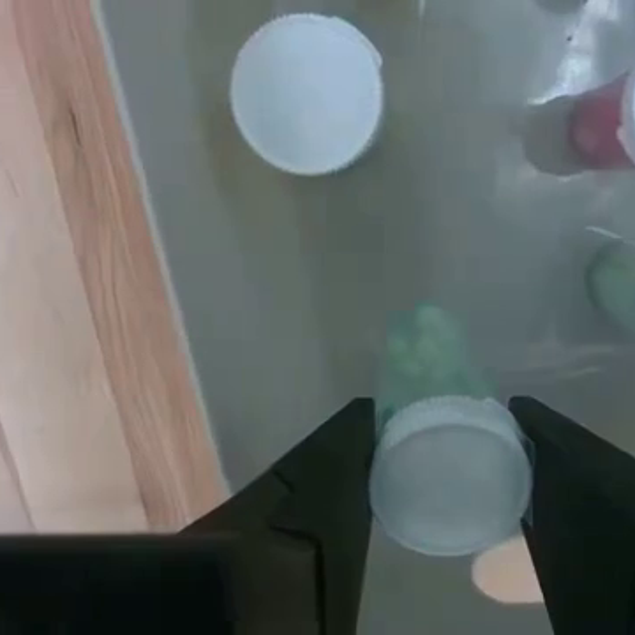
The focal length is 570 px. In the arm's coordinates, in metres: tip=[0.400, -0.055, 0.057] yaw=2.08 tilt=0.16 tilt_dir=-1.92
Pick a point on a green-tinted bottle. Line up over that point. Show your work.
Green-tinted bottle: at (447, 463)
Spot straight below the gripper: (442, 417)
Offset right in the picture ≈ 0.001 m
Offset up in the picture ≈ 0.002 m
Picture right, in the arm's axes = (cos(yaw), sin(yaw)) = (cos(2.08), sin(2.08)) = (-0.487, 0.873)
Picture up, in the arm's axes = (-sin(yaw), cos(yaw)) = (-0.873, -0.487)
Move = offset right × picture right + offset up × picture up = 0.001 × (-0.487, 0.873) + 0.002 × (-0.873, -0.487) = (-0.002, 0.000) m
New position = tip + move = (0.400, -0.055) + (-0.002, 0.000) = (0.398, -0.055) m
Distance to move = √((-0.002)² + 0.000²) = 0.002 m
Lined up before moving (within 0.02 m)? 0.002 < 0.02, so yes
